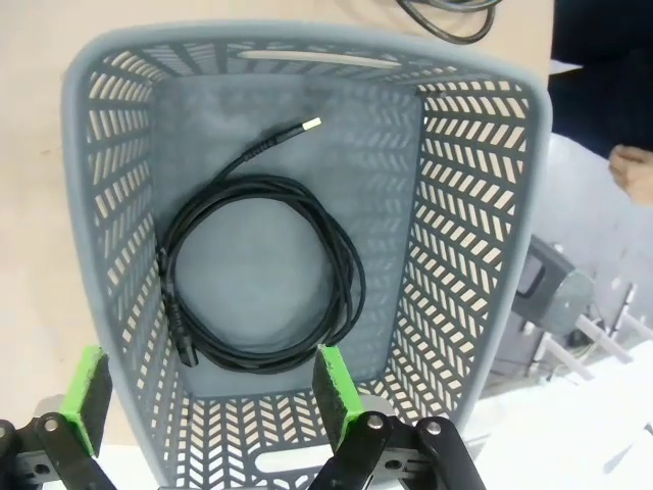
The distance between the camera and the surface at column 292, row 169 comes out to 26.2 centimeters.
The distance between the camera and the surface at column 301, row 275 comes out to 29.7 centimeters.
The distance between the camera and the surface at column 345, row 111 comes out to 25.0 centimeters.
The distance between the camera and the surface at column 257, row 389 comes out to 33.3 centimeters.
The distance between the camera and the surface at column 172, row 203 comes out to 25.1 centimeters.
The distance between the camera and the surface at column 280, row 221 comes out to 27.8 centimeters.
